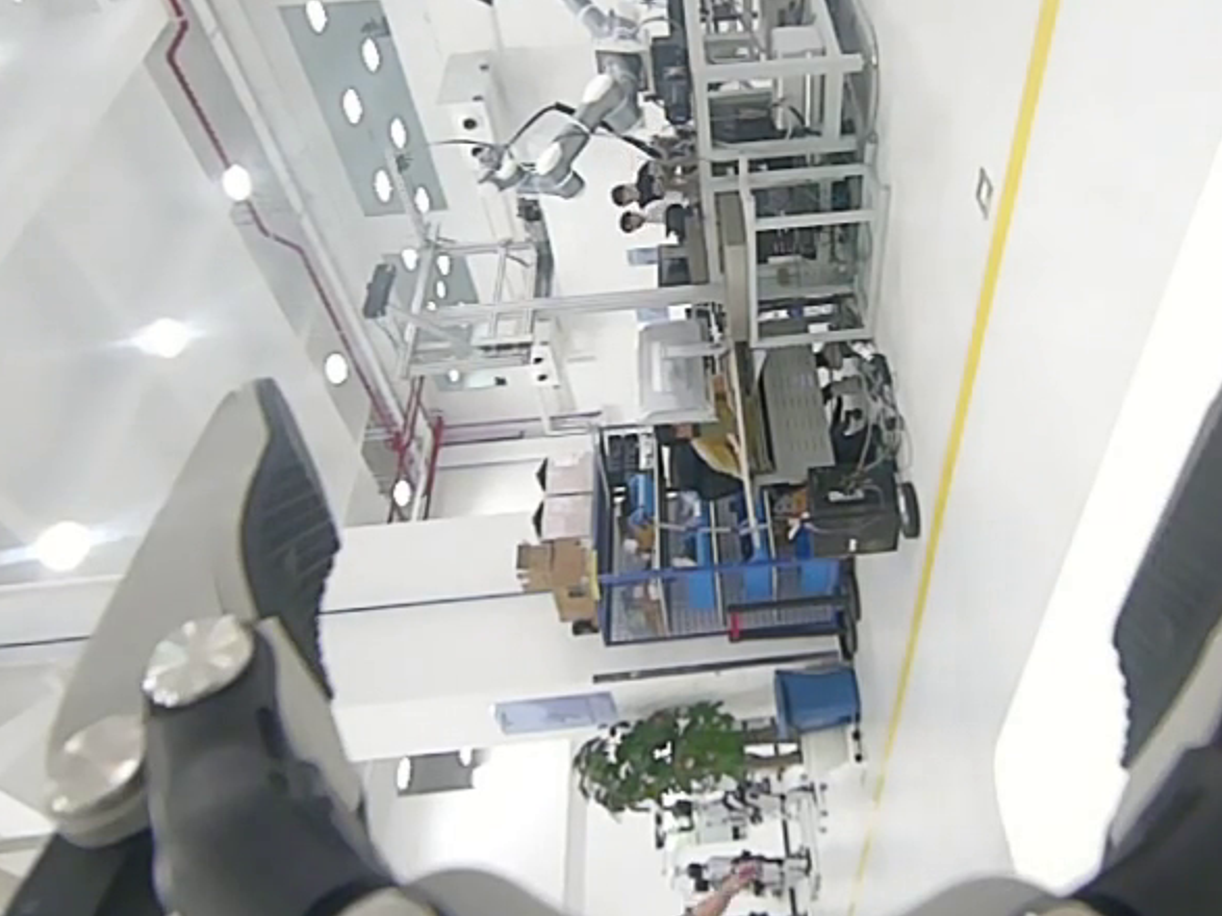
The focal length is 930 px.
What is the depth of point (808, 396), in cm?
453.3
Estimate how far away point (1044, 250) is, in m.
2.402
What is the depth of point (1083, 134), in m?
2.115
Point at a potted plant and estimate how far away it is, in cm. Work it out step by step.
Pixel: (688, 746)
Edge pixels: (578, 780), (746, 732)
Size in pixels = √((746 - 578)² + (780 - 732)²) = 175 px
True size ≈ 109.8 cm
Distance = focal length × true size / size in pixels = 930 × 109.8 / 175 = 583.5 cm
